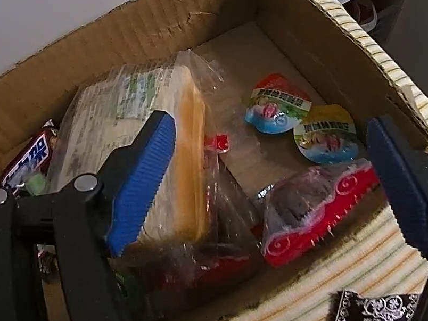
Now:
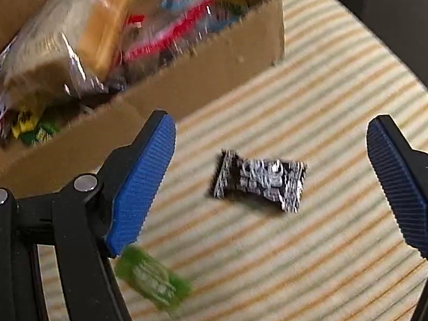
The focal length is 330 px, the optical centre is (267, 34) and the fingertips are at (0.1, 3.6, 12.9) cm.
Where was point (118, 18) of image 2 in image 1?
[200, 153]
